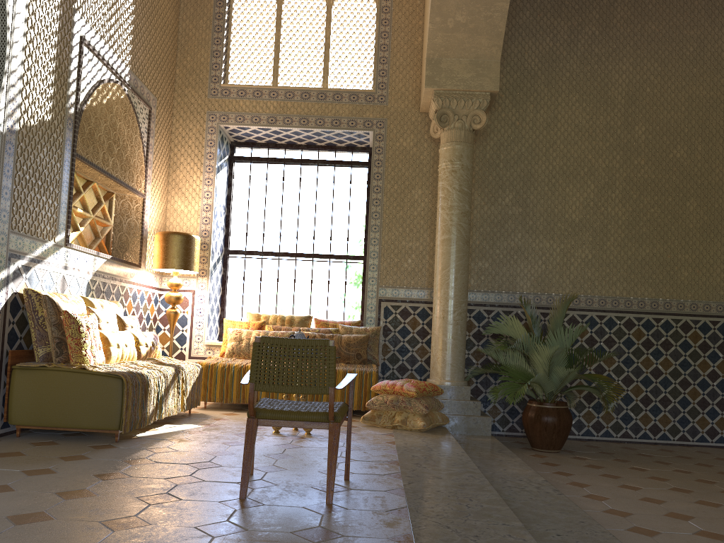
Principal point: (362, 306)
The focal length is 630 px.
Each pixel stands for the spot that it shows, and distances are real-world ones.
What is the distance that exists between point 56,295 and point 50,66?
264 centimetres

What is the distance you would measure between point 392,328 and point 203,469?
6.01 meters

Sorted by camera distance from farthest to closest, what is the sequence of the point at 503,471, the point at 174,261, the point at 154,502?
the point at 174,261 > the point at 503,471 > the point at 154,502

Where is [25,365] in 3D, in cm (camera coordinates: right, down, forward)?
(-351, 61, 653)

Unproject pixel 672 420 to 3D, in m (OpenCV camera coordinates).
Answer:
(5.42, 1.99, 10.93)

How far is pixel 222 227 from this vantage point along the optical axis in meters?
12.0

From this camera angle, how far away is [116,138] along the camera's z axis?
9.04m

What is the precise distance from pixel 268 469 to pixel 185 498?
118cm

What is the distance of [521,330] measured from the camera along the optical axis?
9827 mm

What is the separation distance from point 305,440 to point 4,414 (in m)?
3.21

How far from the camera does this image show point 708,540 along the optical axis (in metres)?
5.41

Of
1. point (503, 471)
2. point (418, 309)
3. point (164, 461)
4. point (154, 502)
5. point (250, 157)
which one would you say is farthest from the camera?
point (250, 157)

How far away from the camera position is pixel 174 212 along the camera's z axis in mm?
11322

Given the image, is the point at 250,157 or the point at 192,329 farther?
the point at 250,157

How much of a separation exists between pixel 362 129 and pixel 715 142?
248 inches

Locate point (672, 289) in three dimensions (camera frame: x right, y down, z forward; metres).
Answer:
(5.47, -0.30, 11.05)

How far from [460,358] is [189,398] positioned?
429cm

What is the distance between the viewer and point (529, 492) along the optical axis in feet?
19.9

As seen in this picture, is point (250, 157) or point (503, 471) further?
point (250, 157)

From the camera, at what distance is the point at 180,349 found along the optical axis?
11.2m

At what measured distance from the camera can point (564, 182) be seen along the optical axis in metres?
11.2

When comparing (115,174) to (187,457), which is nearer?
(187,457)

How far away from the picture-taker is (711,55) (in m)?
11.2
